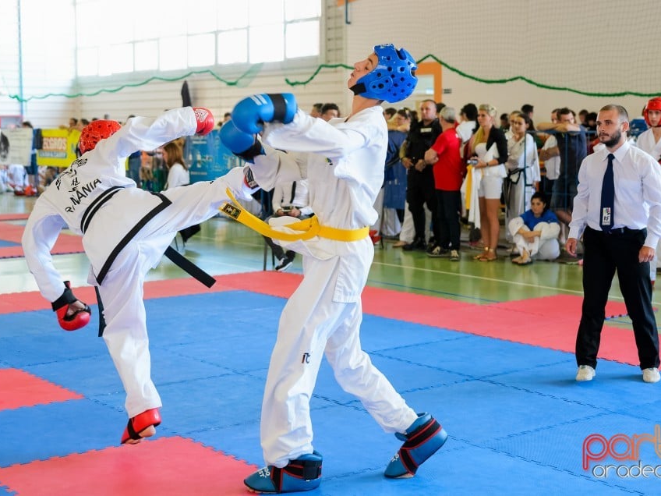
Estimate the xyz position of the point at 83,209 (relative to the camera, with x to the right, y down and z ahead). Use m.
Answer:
(-1.27, -0.20, 4.40)

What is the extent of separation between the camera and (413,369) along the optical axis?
19.4ft

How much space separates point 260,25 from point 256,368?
1587 cm

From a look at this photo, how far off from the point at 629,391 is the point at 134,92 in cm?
2106

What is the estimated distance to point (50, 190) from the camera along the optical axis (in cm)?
455

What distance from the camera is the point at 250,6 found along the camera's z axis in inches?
815

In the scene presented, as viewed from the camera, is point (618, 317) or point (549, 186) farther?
point (549, 186)

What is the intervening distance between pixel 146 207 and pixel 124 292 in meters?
0.44

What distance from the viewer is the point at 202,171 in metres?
15.4

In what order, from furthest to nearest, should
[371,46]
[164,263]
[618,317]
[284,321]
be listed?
[371,46]
[164,263]
[618,317]
[284,321]

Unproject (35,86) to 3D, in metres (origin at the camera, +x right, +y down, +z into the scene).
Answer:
(-9.07, -4.97, 26.33)

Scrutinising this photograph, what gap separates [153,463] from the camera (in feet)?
13.6

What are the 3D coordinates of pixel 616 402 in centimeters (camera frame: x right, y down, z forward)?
(171, 92, 511)

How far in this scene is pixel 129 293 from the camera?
433cm

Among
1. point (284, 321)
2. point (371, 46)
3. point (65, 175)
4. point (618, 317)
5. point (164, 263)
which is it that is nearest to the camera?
point (284, 321)

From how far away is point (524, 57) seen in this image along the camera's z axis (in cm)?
1450

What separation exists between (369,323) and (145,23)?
18806 mm

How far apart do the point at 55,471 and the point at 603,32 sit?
11.7m

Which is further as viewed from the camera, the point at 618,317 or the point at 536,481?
the point at 618,317

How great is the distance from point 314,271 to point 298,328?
264 millimetres

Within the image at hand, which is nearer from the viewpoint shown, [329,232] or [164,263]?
[329,232]

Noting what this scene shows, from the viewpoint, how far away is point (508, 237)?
462 inches

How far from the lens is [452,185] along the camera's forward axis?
11.0m
